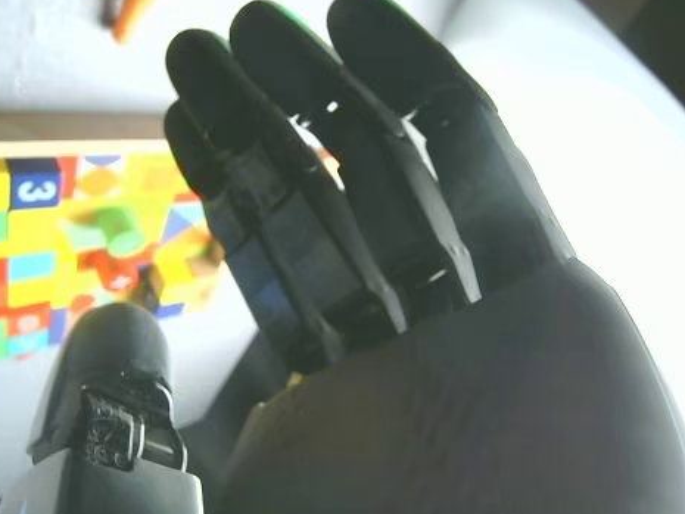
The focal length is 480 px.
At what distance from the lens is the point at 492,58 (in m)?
0.431

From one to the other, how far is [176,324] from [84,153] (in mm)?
296

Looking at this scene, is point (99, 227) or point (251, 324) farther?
point (251, 324)

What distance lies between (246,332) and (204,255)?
0.226m

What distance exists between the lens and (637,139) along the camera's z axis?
40.3 centimetres

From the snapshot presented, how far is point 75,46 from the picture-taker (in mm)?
259

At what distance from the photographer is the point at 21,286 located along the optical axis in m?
0.327

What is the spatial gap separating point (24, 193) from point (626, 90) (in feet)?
1.480

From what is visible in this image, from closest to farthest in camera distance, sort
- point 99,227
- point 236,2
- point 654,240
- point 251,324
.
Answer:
1. point 236,2
2. point 99,227
3. point 654,240
4. point 251,324

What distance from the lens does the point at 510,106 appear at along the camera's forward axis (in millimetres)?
440

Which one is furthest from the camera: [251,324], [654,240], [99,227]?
[251,324]

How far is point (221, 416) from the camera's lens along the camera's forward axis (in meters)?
0.792

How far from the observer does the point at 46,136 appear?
0.873 ft

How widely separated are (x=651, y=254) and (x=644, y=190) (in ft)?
0.180

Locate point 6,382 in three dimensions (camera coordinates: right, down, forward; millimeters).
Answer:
(-319, 119, 449)

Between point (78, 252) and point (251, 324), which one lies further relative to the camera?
point (251, 324)

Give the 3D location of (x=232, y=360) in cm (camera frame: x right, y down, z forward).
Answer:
(-16.2, 15.2, 70.2)

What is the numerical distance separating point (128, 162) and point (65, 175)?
0.133ft

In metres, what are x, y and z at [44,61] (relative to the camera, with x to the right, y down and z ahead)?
(-0.161, -0.106, 0.256)

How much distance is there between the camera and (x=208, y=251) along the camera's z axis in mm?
455

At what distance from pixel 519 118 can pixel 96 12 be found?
348mm

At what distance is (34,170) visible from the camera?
0.877 feet

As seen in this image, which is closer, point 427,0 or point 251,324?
point 427,0
